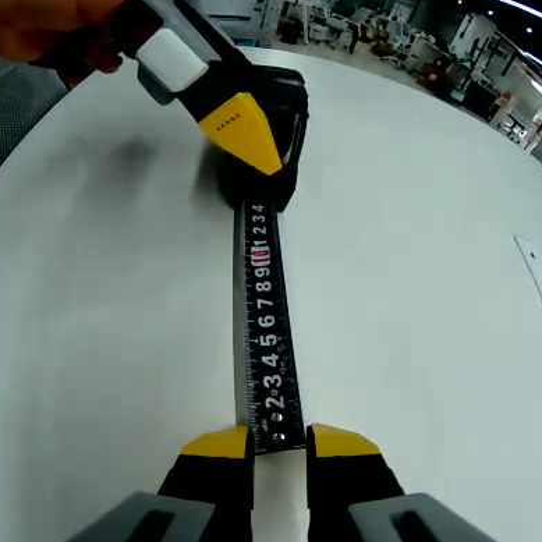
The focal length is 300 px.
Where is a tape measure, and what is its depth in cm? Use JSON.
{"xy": [269, 361], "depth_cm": 12.7}
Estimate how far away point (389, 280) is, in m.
0.192
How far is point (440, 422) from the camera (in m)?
0.148
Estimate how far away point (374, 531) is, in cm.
4.6
